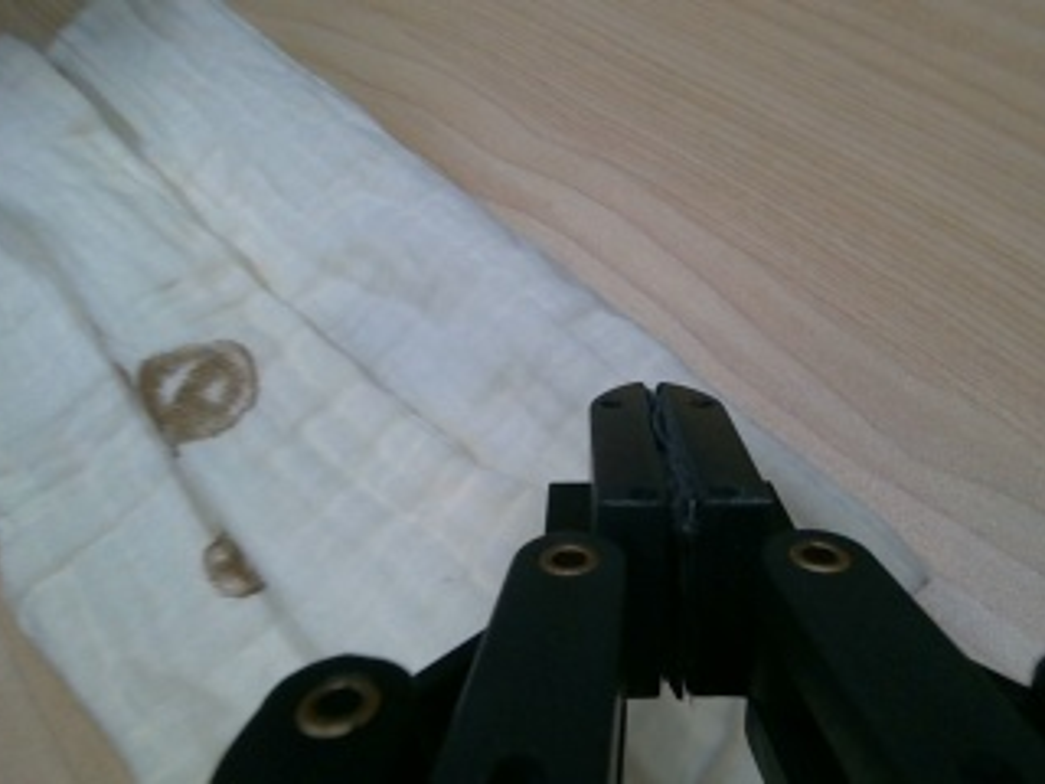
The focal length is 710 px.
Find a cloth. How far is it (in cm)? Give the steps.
Pixel: (272, 367)
Opposite edges: (2, 559), (385, 136)
Size in pixels = √((385 - 2)² + (559 - 136)²) = 571 px
Real size ≈ 14.3 cm
Depth = focal length · real size / size in pixels = 710 · 14.3 / 571 = 17.8 cm
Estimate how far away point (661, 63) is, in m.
0.21
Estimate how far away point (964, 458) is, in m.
0.14
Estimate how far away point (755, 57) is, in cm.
21.1
